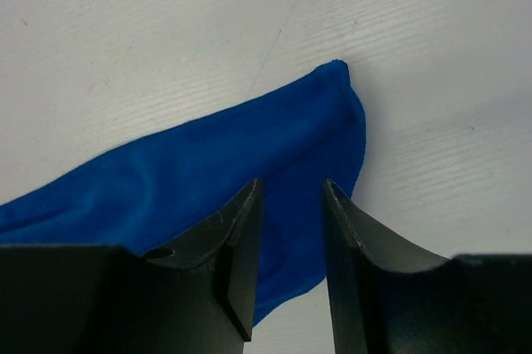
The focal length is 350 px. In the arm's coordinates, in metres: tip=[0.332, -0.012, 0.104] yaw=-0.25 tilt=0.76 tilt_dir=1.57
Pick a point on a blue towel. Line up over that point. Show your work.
Blue towel: pixel (296, 136)
Going straight down, the gripper lands at: (321, 153)
Offset right in the image ~ -0.015 m
Offset up in the image ~ 0.011 m
Image right, in the arm's axes = (cos(yaw), sin(yaw)) = (cos(-0.25), sin(-0.25)) = (0.969, -0.247)
Image up, in the arm's axes = (-sin(yaw), cos(yaw)) = (0.247, 0.969)
Move = offset right * image right + offset up * image up = -0.015 * (0.969, -0.247) + 0.011 * (0.247, 0.969) = (-0.012, 0.014) m
New position = tip + move = (0.332, -0.012) + (-0.012, 0.014) = (0.320, 0.002) m
Distance to move = sqrt((-0.012)**2 + 0.014**2) = 0.018 m
Lined up already (within 0.02 m)? 0.018 < 0.02, so yes
